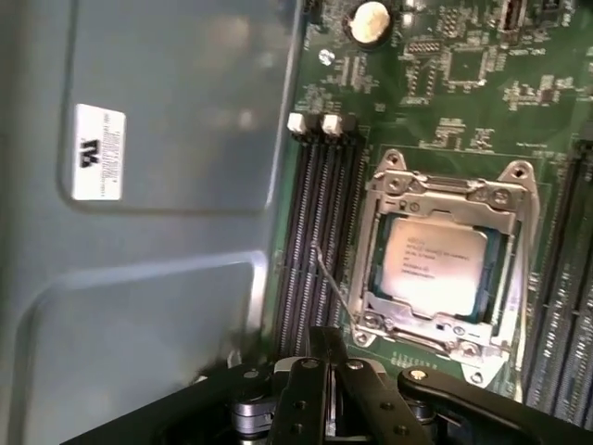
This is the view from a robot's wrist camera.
Give me the direct distance from the socket near <445, 260> to the surface at <351, 249>. Answer: 4.8 cm
How far from the camera would you say the socket near <445, 260> is? Answer: 16.5 cm
i need the depth for the surface at <351, 249> Answer: 19.4 cm
Let me know the depth of the surface at <10, 258>. Answer: 10.2 cm
Checking: how far is the surface at <574, 247> from my camera right now? Answer: 14.7 cm
what depth is the surface at <153, 360> at Answer: 16.1 cm
Guess how far the surface at <311, 62> is from the lens. Answer: 20.4 cm
distance the surface at <153, 360> and the surface at <574, 247> Answer: 18.4 cm
